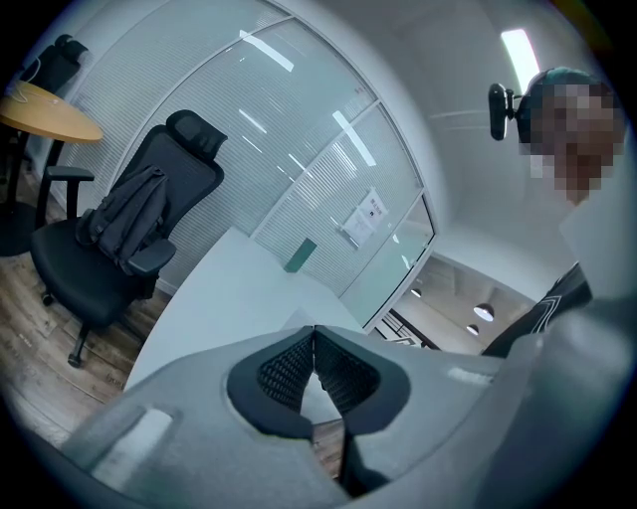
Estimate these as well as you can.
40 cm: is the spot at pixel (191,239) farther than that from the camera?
yep

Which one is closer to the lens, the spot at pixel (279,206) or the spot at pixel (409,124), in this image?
the spot at pixel (279,206)

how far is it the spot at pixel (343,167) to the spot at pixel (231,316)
approximately 122.4 cm

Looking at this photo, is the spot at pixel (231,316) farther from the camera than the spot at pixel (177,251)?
nope

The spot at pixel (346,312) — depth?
approximately 107.0 cm

